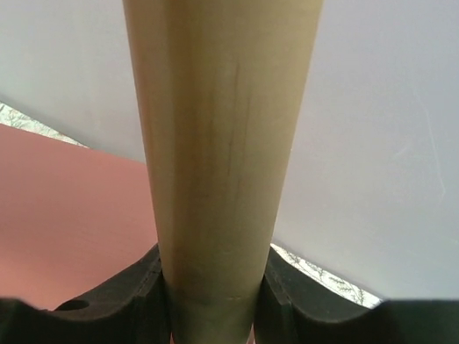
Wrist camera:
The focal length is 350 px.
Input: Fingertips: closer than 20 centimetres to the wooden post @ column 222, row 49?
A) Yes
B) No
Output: A
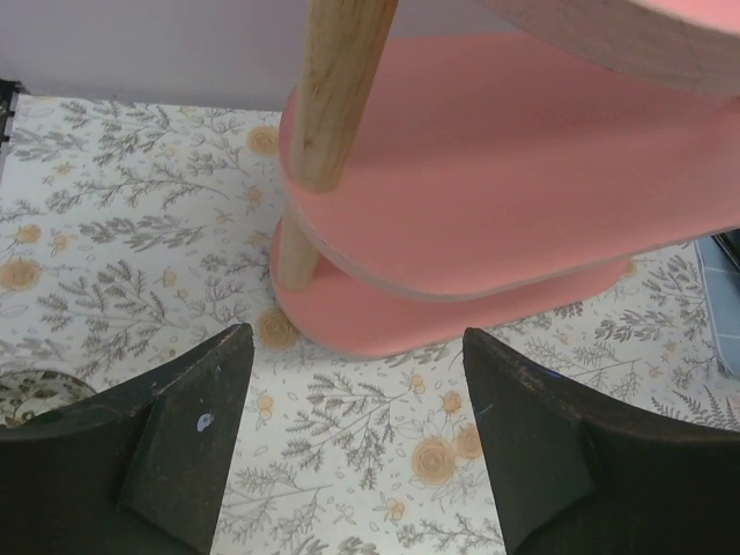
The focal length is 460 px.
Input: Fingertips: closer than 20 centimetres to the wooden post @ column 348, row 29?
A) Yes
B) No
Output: A
